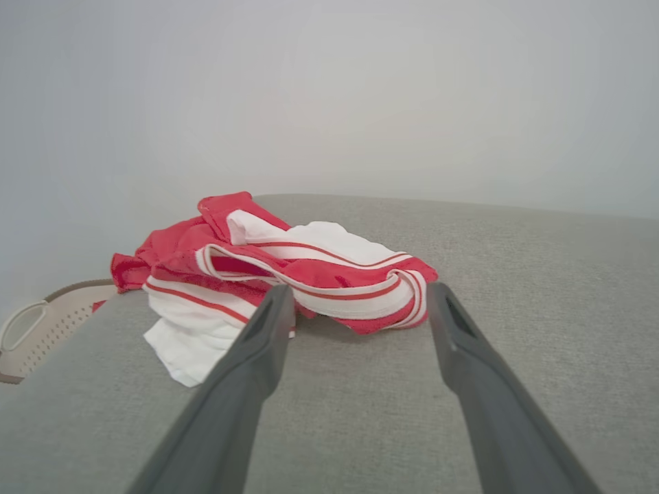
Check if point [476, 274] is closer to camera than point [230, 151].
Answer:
Yes
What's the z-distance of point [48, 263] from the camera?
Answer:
681mm
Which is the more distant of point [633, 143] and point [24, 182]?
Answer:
Point [24, 182]
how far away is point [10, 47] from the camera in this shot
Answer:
550mm
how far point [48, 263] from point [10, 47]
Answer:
372mm
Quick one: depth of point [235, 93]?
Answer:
592mm
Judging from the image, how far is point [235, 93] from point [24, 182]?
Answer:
404mm
